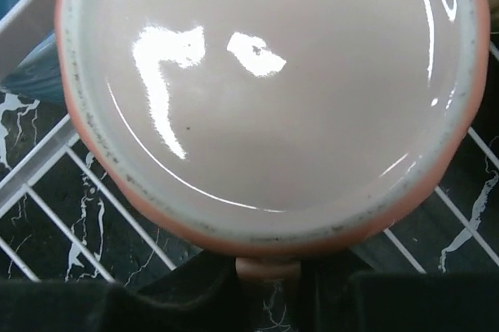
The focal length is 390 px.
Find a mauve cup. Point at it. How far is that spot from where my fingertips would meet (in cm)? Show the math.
Where the fingertips would meet: at (281, 215), depth: about 14.9 cm
Mauve cup: at (274, 84), depth: about 6.3 cm
Forward = object depth - fingertip depth = 6.3 - 14.9 = -8.6 cm
Right of the fingertips: about 0.4 cm
Down from the fingertips: about -3.1 cm
Total distance = sqrt(forward^2 + right^2 + down^2) = sqrt((-8.6)^2 + 0.4^2 + (-3.1)^2) = 9.2 cm
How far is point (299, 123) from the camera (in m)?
0.06
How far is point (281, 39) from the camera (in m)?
0.06
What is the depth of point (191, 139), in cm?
6.5
